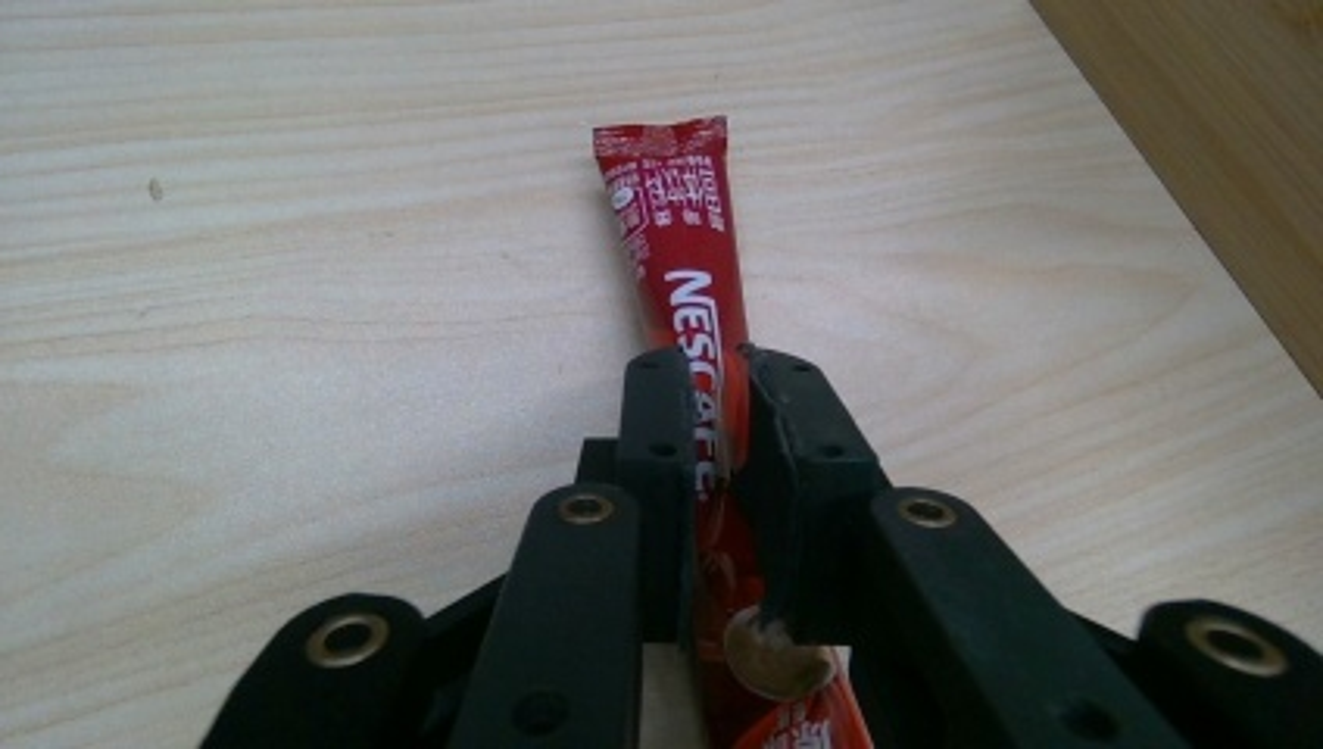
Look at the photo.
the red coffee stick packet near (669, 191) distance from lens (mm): 131
